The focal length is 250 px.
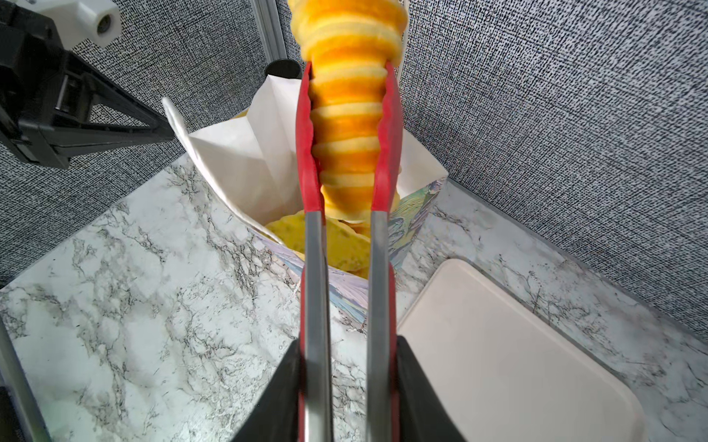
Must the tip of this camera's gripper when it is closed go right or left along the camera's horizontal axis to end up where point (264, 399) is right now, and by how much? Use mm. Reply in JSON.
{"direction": "left", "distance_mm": 23}

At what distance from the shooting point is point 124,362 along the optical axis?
1.254 ft

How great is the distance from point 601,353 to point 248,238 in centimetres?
59.6

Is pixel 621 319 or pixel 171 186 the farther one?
pixel 171 186

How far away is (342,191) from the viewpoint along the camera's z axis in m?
0.11

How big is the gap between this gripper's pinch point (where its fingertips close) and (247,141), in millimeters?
212

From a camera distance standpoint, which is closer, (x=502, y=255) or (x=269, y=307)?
(x=269, y=307)

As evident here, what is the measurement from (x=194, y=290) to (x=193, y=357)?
9.9cm

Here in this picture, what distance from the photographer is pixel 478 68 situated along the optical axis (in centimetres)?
37.7

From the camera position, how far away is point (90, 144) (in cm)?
19.0

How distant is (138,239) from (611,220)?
807mm

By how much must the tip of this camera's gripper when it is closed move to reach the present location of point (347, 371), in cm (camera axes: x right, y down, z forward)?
(0.4, 16.8, 27.4)

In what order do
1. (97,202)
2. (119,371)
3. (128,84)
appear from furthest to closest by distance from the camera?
(97,202)
(128,84)
(119,371)

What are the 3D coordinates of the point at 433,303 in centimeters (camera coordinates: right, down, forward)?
(14.6, 13.6, 40.7)

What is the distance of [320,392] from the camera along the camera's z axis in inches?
3.03

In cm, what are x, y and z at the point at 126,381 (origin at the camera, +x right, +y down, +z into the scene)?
(-32.8, 23.4, 37.1)

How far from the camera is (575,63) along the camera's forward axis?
29.4 centimetres

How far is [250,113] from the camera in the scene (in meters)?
0.23

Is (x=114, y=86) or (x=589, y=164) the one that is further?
(x=589, y=164)

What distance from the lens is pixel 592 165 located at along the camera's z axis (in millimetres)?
343

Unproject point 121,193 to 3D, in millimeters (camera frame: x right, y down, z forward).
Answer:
(-487, -43, 538)

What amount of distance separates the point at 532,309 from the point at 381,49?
46.1 cm

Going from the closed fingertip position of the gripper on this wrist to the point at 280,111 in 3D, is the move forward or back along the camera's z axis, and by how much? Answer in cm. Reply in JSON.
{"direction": "forward", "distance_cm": 16.7}

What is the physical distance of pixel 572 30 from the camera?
10.98 inches

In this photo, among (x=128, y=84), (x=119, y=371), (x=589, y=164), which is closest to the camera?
(x=589, y=164)

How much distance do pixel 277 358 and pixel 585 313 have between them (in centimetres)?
49.2

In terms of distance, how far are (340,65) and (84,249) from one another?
0.62m
